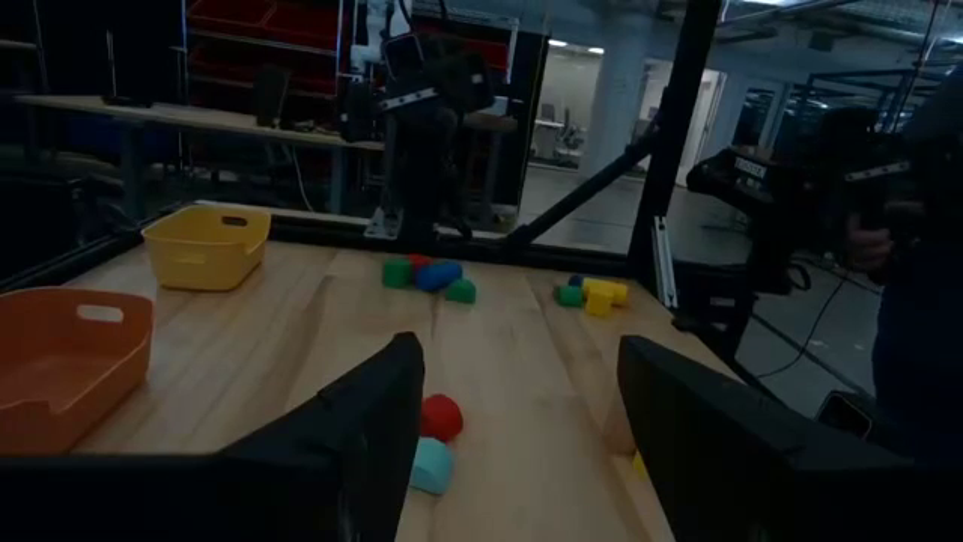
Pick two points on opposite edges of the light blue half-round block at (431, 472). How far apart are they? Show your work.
True span ≈ 3.1 cm
Edges: (428, 491), (437, 442)
Span in pixels = √((437 − 428)² + (491 − 442)²) = 50 px
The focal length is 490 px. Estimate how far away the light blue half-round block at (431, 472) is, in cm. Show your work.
Distance from the camera = focal length × true span / span in pixels = 490 × 3.1 / 50 = 30.4 cm
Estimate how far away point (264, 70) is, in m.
2.94
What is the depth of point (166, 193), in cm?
323.8
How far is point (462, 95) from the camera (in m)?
0.53
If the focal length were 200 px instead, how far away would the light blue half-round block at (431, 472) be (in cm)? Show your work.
Distance from the camera = focal length × true span / span in pixels = 200 × 3.1 / 50 = 12.4 cm
